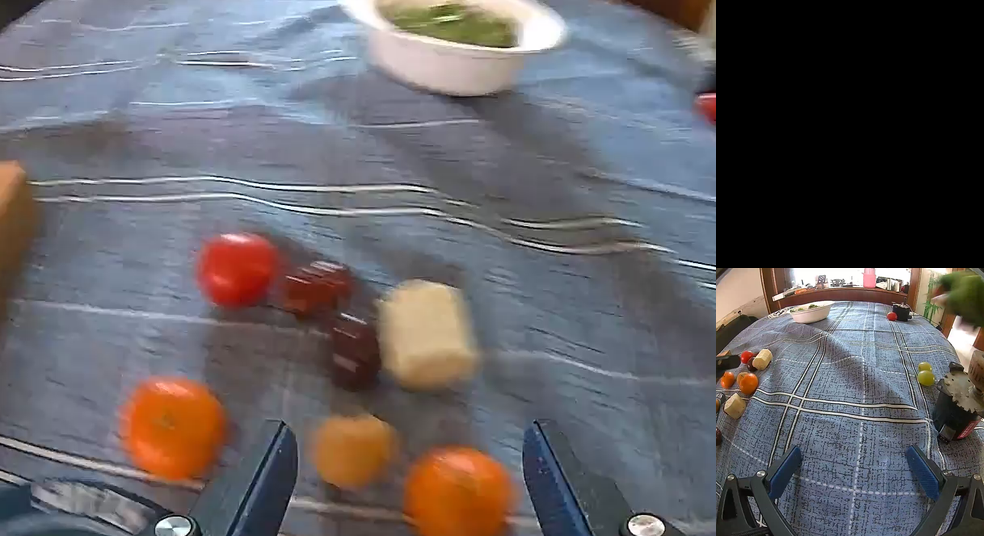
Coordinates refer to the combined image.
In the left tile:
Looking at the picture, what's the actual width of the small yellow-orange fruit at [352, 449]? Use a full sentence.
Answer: The real-world width of the small yellow-orange fruit at [352, 449] is close to 3.1 cm.
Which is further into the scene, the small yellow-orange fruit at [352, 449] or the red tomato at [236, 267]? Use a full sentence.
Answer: In terms of distance to the camera, between the small yellow-orange fruit at [352, 449] and the red tomato at [236, 267] the larger belongs to the red tomato.
